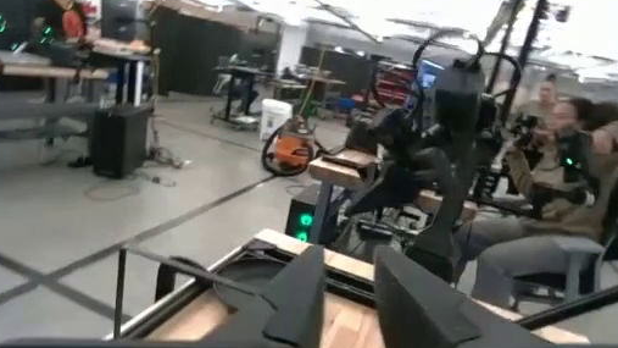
Q: which one is more distant the spot at (63,104) or the spot at (580,281)
A: spot at (63,104)
Q: Please determine whether the spot at (1,47) is closer to the camera than the spot at (312,64).
A: Yep.
Q: Depth estimate for the spot at (525,206), please. Answer in feet. Number only.
A: 6.1
Q: depth from camera for the spot at (165,161)
Answer in feet. Number only.
A: 13.7
Q: Can you tell how far the spot at (554,216) is from the camera in feet? Number only.
A: 6.0
Q: how far between the spot at (312,64) and the spot at (580,281)
Answer in feet. Number only.
A: 14.4
